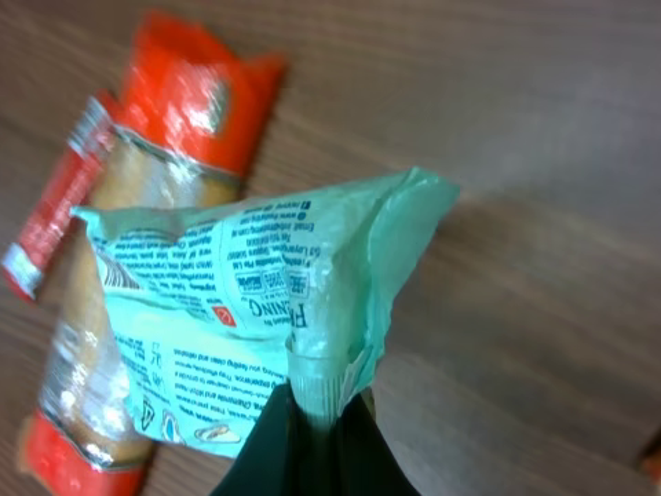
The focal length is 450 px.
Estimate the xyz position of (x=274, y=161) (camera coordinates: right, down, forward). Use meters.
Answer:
(-0.030, -0.046, 0.237)

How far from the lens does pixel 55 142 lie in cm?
29.3

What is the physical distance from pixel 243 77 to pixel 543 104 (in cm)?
13.6

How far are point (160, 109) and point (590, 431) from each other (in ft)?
0.80

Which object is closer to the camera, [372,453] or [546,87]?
[372,453]

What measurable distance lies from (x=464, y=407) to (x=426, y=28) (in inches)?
6.97

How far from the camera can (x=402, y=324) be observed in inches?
8.57

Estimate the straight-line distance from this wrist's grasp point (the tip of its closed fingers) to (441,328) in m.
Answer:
0.13

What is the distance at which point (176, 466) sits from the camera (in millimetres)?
272

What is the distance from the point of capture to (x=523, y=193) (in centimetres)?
19.6

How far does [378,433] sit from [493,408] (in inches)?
6.15

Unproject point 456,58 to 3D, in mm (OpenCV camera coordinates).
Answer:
(57, -86, 202)

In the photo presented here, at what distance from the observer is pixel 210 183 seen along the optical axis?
22.1cm

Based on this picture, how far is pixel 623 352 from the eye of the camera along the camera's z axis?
186 mm

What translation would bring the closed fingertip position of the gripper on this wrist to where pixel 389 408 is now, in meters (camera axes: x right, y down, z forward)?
(0.031, 0.045, 0.128)

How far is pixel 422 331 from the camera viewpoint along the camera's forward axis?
0.21m

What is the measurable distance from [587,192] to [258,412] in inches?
6.41

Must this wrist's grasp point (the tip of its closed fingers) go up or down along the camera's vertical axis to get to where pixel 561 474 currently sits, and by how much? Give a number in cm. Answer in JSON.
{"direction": "down", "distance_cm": 6.5}

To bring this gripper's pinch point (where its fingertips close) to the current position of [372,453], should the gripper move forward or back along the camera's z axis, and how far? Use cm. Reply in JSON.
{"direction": "back", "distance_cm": 3.0}

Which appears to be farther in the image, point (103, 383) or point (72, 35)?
point (72, 35)

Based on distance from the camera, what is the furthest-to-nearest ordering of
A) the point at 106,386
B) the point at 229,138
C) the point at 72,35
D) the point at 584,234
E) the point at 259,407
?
the point at 72,35 → the point at 106,386 → the point at 229,138 → the point at 584,234 → the point at 259,407

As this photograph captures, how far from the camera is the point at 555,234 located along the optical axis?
19.2 cm

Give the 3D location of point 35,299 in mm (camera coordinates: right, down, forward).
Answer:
(-206, 36, 306)

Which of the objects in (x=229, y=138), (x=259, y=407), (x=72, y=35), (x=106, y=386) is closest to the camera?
(x=259, y=407)

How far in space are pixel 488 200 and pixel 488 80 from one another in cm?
5.3

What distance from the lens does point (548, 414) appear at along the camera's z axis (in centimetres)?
19.7

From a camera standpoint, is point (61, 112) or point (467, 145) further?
point (61, 112)
